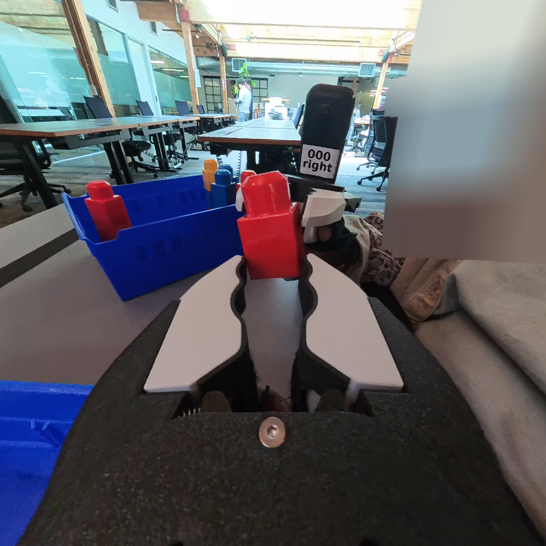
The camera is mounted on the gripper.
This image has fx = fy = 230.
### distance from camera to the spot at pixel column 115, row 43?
Around 4879 millimeters.

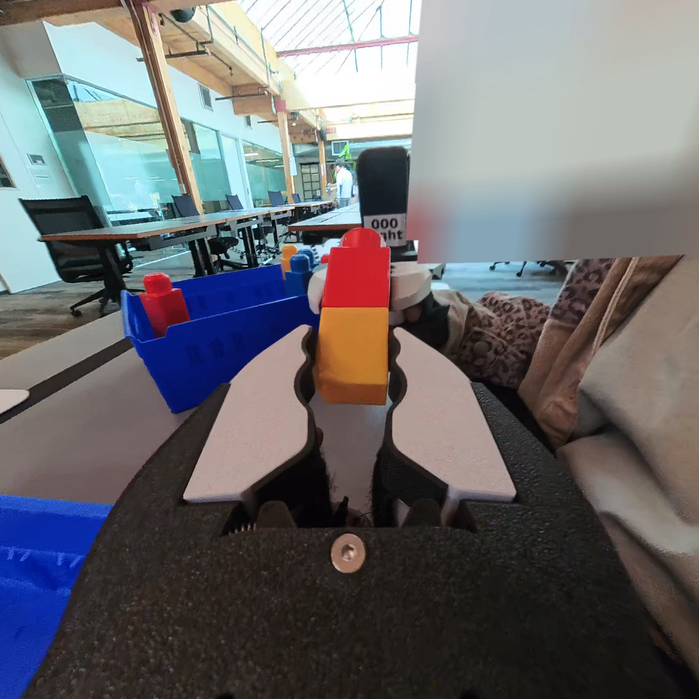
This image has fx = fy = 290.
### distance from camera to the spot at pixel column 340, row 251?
Around 136 millimeters.

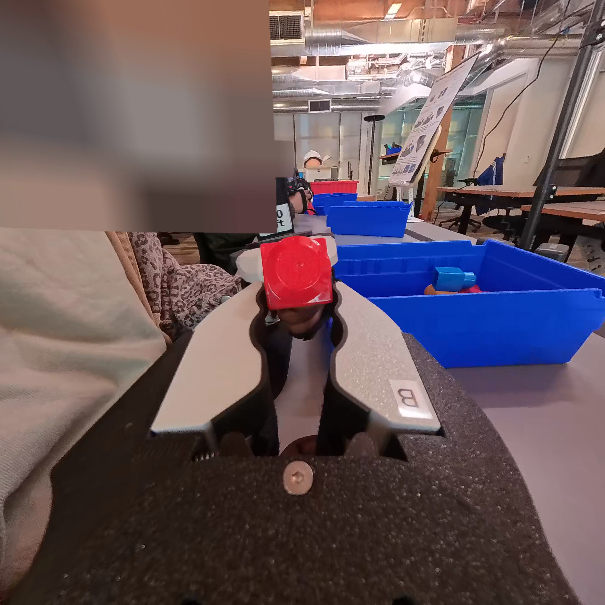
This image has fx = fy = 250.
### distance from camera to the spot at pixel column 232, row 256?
Around 223 millimeters.

